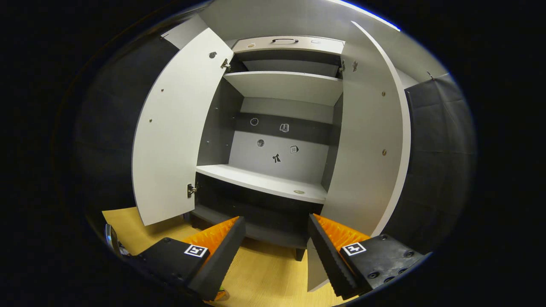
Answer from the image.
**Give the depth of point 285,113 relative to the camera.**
66.8 cm.

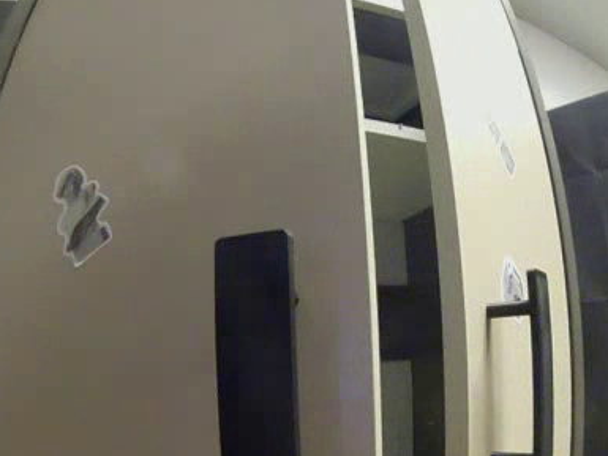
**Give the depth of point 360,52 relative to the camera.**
58.2 cm.

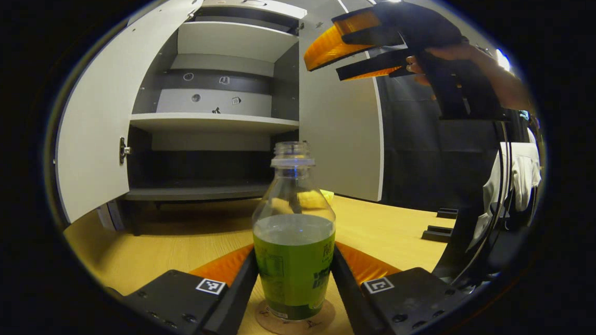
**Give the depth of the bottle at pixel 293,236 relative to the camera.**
9.7 cm.

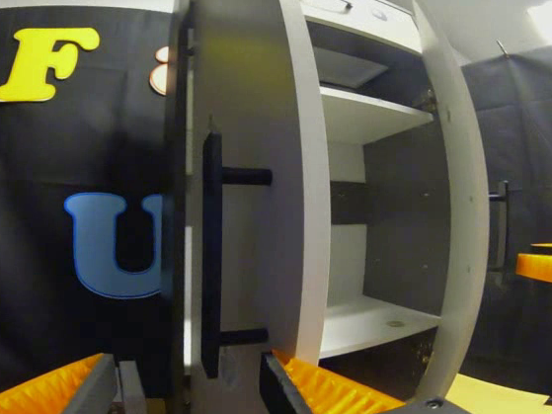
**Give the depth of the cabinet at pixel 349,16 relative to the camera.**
50.6 cm.

